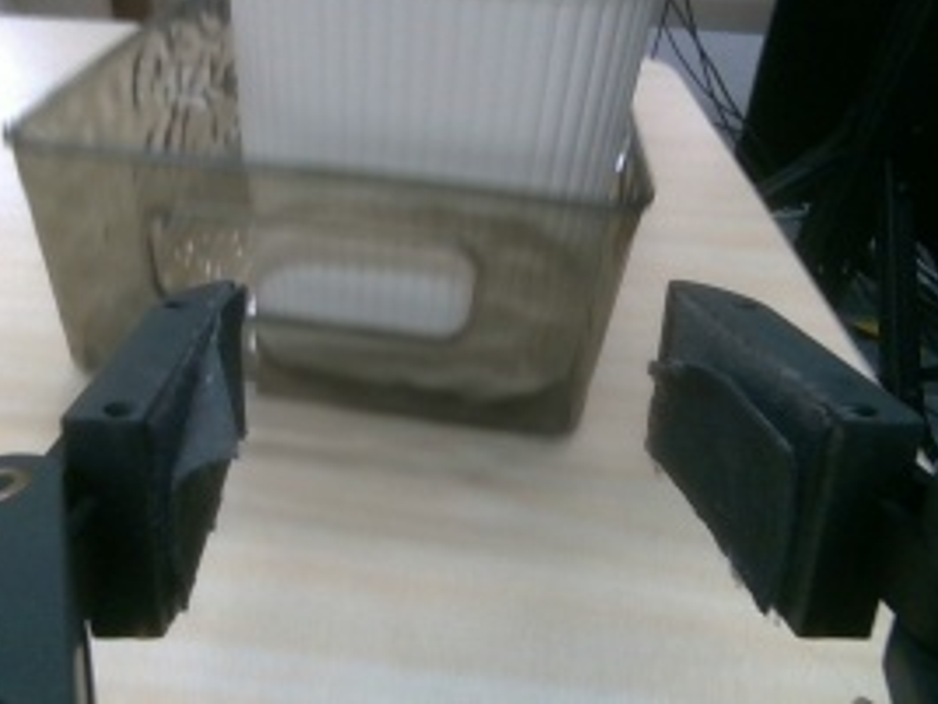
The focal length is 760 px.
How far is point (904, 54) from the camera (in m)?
1.072
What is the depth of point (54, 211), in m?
0.195
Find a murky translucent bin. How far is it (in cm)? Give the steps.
Pixel: (435, 285)
Opposite edges: (12, 126), (608, 321)
Size in pixels = √((608 - 12)² + (321 - 126)²) = 627 px
Real size ≈ 15.4 cm
Distance = focal length × real size / size in pixels = 760 × 15.4 / 627 = 18.7 cm
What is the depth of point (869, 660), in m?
0.152
